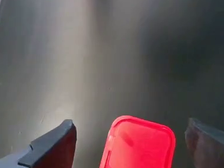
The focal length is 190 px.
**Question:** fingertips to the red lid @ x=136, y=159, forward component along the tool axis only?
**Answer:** 12 mm.

